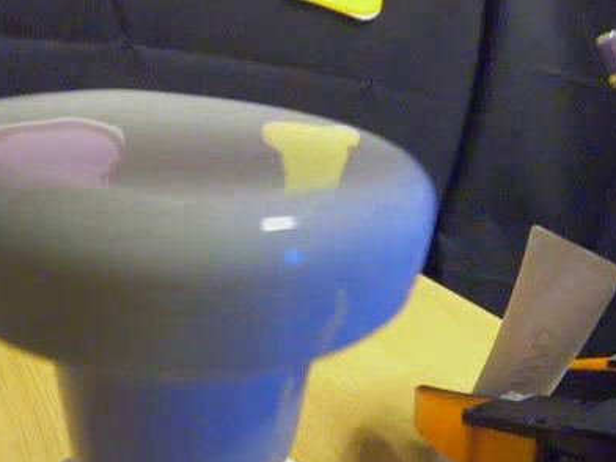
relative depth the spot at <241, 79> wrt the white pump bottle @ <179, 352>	40.1 centimeters
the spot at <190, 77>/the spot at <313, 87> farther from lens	the spot at <313, 87>
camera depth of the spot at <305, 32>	47.0 centimeters
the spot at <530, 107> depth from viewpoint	73.3 centimeters
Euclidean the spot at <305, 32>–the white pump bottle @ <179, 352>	49.0 centimeters
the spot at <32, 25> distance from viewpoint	29.4 centimeters
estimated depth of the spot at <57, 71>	32.3 centimeters
